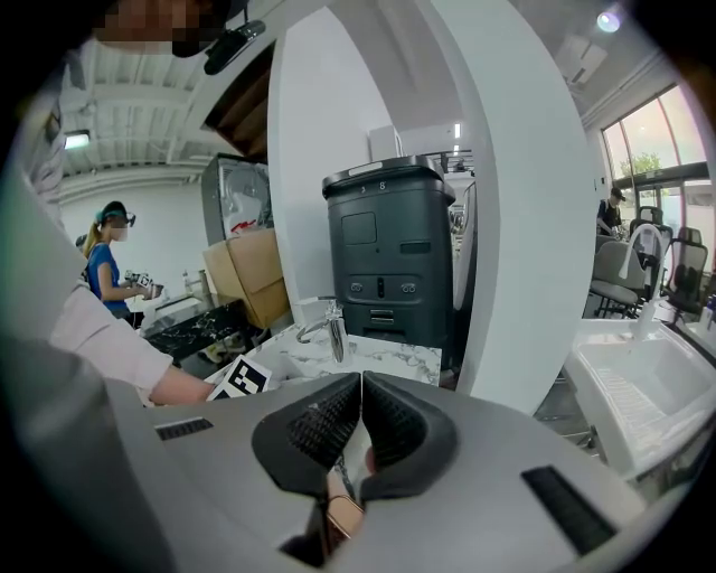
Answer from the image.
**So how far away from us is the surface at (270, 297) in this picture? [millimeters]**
Approx. 824 millimeters.

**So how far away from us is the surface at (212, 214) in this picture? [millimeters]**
Approx. 1189 millimeters.

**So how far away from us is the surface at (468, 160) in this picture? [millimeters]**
Approx. 3771 millimeters.

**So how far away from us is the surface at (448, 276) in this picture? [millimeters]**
Approx. 661 millimeters.

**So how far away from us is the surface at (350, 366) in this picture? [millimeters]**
Approx. 390 millimeters.

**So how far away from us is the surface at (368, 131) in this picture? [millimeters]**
Approx. 1492 millimeters.

